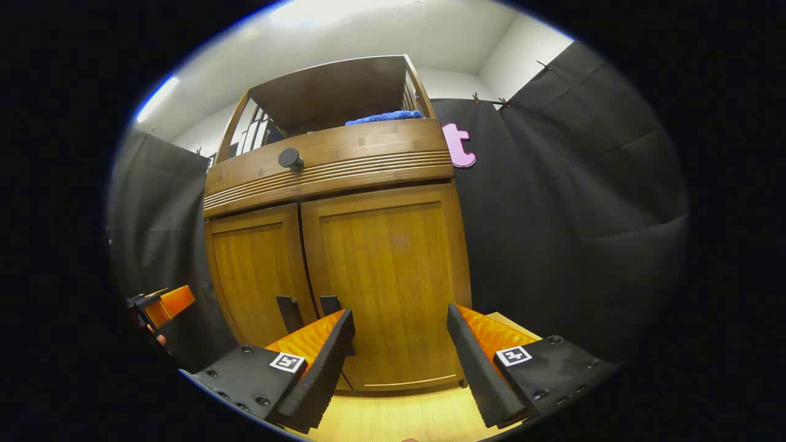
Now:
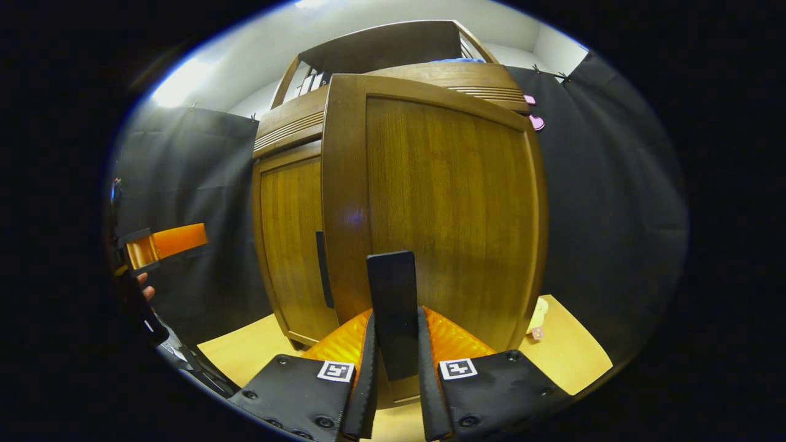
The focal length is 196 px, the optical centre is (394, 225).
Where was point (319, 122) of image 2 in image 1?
[265, 189]
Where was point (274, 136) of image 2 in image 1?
[222, 197]
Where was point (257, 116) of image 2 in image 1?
[201, 155]
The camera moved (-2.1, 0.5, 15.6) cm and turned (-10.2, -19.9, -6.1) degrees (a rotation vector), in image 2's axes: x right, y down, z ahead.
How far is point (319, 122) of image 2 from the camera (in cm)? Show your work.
Match in image 1: (265, 189)
Lens distortion: too large to triangulate
Depth by eye: about 30.9 cm
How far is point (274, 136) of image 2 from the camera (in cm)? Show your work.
Match in image 1: (222, 197)
Lens distortion: too large to triangulate
Depth by eye: about 35.4 cm
